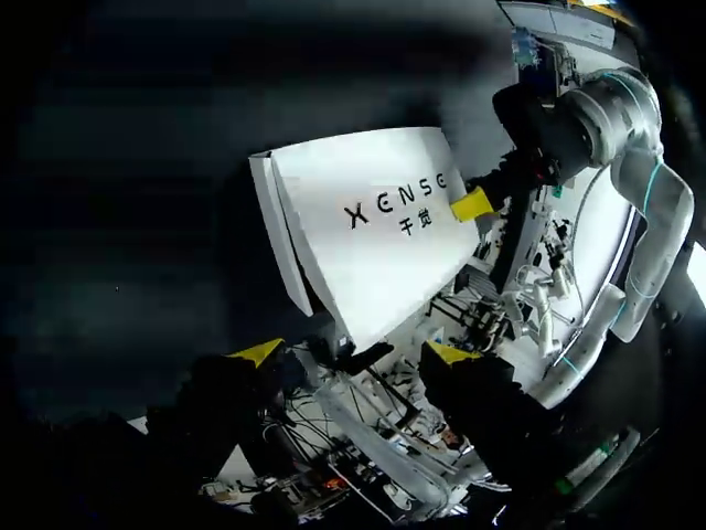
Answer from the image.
Prompt: Distance from camera: which is greater, the surface at (250, 99) or the surface at (312, 411)?
Response: the surface at (312, 411)

Prompt: Which is closest to the camera between the surface at (361, 255) and the surface at (479, 114)?
Response: the surface at (361, 255)

Prompt: distance camera the surface at (201, 151)
[centimeters]
Response: 12.6 centimetres

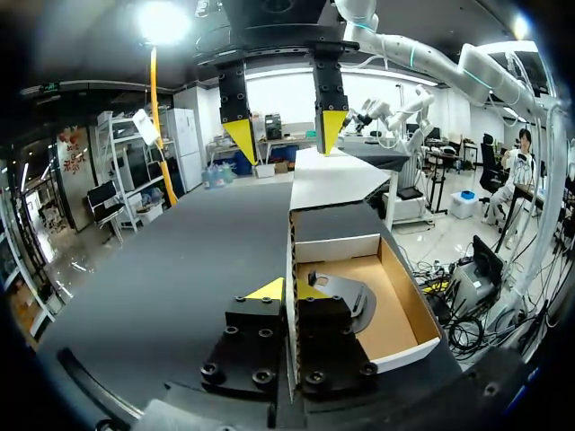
Prompt: Distance from camera: which is greater, the surface at (203, 201) or the surface at (265, 272)?
Response: the surface at (203, 201)

Prompt: Which is closest to the camera between the surface at (349, 145) and the surface at (207, 174)?
Response: the surface at (349, 145)

Prompt: distance camera the surface at (204, 159)
[centimeters]
Response: 428.2 centimetres

